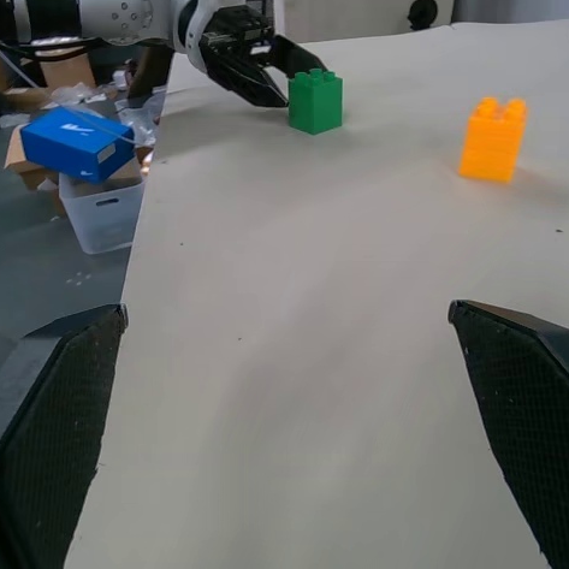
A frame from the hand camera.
In the camera's view, which way would the orange cube @ (x=496, y=126) need to slide to line up with the green cube @ (x=316, y=93): right or left?
A. right B. left
B
Suppose an object were set at the exact midpoint of the green cube @ (x=316, y=93) and the orange cube @ (x=496, y=126). Would it show up right of the green cube @ (x=316, y=93) in the image?
A. yes B. no
A
